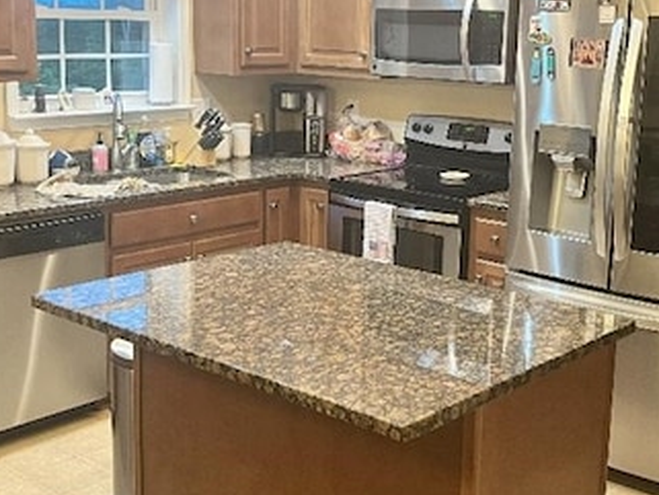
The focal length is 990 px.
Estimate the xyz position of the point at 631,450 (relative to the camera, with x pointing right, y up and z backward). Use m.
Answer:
(1.06, -0.71, -3.53)

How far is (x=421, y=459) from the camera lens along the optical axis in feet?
6.94

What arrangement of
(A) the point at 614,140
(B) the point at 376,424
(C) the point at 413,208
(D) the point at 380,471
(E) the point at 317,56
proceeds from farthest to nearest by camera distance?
1. (E) the point at 317,56
2. (C) the point at 413,208
3. (A) the point at 614,140
4. (D) the point at 380,471
5. (B) the point at 376,424

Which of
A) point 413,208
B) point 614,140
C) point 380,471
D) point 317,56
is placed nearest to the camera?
point 380,471

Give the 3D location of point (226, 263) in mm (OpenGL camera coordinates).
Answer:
(-294, -46, -2866)

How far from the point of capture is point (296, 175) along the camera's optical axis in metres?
4.59

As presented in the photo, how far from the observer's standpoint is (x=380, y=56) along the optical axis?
4523mm

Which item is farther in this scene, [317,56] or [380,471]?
[317,56]

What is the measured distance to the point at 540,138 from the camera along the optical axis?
3557 mm

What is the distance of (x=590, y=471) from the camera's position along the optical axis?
8.09 feet

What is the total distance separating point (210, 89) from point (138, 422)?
2.62 metres

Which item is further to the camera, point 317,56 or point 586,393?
point 317,56

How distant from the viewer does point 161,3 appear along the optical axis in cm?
486

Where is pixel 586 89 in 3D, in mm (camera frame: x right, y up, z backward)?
(886, 546, -3387)

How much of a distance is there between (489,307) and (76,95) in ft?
8.93

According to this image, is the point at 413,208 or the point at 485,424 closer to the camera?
the point at 485,424

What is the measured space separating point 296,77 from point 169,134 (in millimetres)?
793

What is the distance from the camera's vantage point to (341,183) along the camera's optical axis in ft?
14.5

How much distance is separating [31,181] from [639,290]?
245cm

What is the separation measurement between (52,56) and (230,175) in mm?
972

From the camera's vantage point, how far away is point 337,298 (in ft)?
8.30

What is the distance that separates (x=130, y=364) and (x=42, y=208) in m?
1.06

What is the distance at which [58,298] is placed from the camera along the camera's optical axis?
2.51 metres
